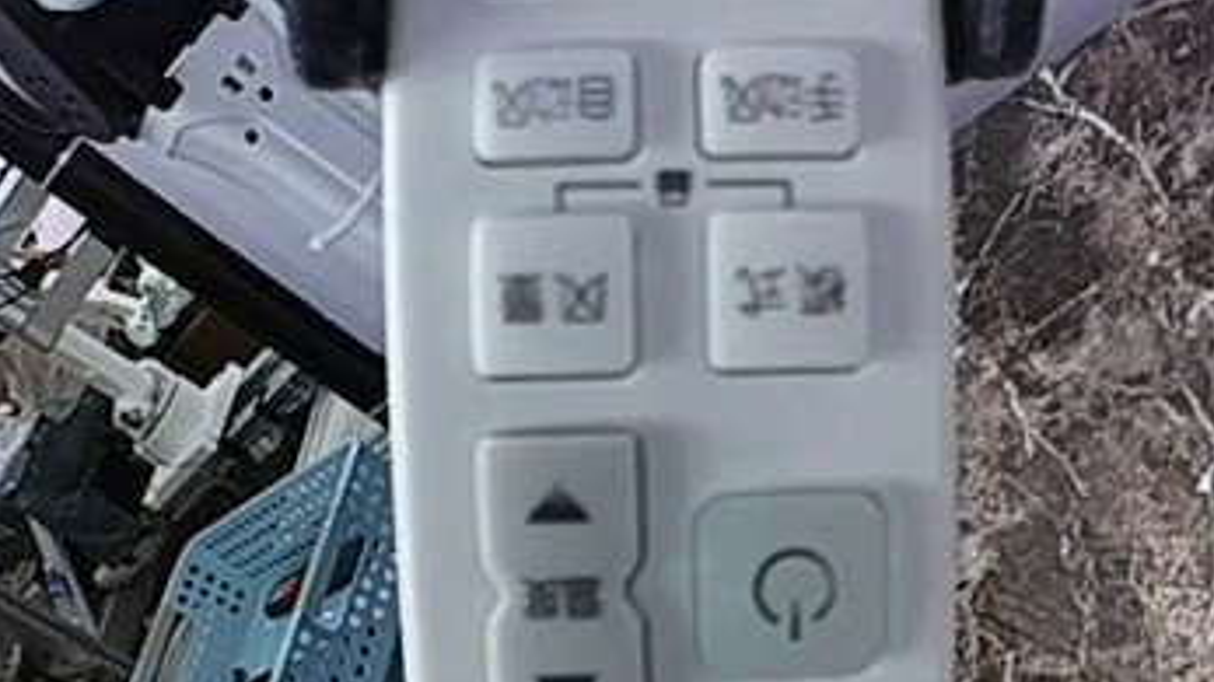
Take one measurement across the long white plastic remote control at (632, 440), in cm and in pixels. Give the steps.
Actual size: about 3.6 cm
Endpoints: (397, 444), (950, 436)
Size in pixels = sqrt((950 - 397)^2 + (444 - 436)^2) = 553 px
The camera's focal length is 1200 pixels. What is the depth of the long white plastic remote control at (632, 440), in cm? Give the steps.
Depth = focal length * actual size / size in pixels = 1200 * 3.6 / 553 = 7.8 cm
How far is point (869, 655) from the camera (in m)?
0.078
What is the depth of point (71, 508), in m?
3.221
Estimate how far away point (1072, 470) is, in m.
0.462
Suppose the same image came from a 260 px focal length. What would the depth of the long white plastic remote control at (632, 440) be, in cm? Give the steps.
Depth = focal length * actual size / size in pixels = 260 * 3.6 / 553 = 1.7 cm
